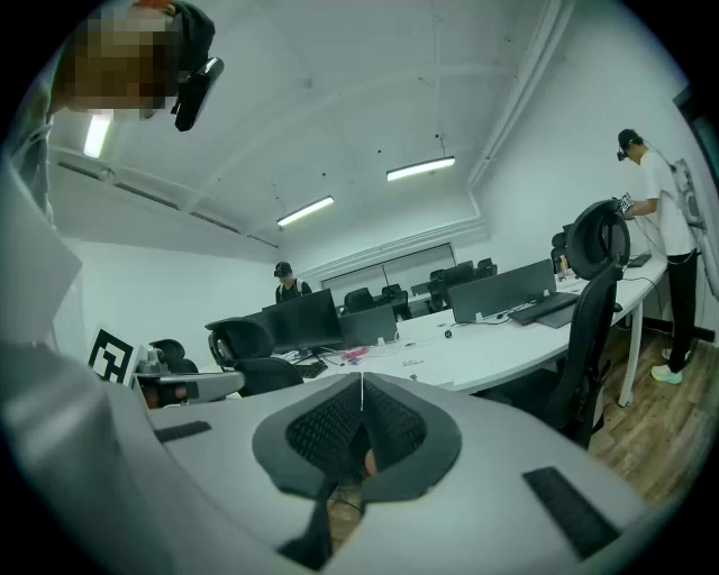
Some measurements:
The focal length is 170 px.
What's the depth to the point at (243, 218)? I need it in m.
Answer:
Approximately 3.176 m.
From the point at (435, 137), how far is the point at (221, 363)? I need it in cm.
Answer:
Approximately 380.6 cm.
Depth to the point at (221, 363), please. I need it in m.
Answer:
Approximately 0.440 m.
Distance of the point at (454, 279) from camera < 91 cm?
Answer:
No.
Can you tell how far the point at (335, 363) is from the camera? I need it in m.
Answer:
Approximately 0.963 m.
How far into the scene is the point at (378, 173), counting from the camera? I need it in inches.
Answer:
Approximately 118.5 in.
